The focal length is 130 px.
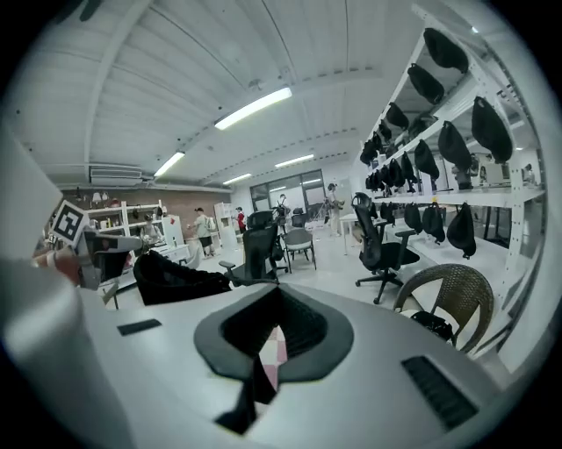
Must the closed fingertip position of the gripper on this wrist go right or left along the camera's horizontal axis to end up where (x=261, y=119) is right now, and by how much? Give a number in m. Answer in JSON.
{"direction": "left", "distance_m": 0.352}

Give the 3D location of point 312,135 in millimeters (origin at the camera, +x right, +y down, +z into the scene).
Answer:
(833, -2167, 3028)

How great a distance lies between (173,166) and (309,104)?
3.677 metres

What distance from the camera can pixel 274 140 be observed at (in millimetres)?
3058

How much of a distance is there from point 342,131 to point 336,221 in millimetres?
2626

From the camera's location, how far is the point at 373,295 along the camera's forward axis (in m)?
1.167

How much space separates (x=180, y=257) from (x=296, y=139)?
3.838m

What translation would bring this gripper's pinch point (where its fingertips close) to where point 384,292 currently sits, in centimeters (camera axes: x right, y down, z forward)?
(119.0, 78.4, 104.3)

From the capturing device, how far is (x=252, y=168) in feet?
14.468

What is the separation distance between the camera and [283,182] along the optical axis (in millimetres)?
4638

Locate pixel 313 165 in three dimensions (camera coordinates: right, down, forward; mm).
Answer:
(1180, -1924, 4441)

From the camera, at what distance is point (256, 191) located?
4.767 metres

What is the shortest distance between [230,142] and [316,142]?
7.342 feet

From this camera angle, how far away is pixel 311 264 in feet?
7.885

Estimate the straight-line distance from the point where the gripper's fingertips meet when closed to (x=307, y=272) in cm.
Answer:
223.3

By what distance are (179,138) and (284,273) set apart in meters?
3.308

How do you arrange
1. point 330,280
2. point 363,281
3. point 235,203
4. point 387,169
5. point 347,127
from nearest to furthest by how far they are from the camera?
1. point 387,169
2. point 363,281
3. point 330,280
4. point 347,127
5. point 235,203

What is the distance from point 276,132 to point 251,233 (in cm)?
263.7

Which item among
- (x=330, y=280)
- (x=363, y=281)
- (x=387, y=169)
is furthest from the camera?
(x=330, y=280)

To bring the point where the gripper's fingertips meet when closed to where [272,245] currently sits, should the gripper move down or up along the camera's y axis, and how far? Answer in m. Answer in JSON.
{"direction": "down", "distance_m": 0.259}

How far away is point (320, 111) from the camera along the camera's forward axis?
6.929ft

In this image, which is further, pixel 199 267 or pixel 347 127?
pixel 199 267

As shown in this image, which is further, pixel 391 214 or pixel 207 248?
pixel 207 248

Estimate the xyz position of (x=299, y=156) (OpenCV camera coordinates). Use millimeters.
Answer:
(583, -1922, 3798)

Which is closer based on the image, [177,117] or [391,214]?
[391,214]

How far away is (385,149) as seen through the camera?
1297 millimetres

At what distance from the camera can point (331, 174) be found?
4.380 m
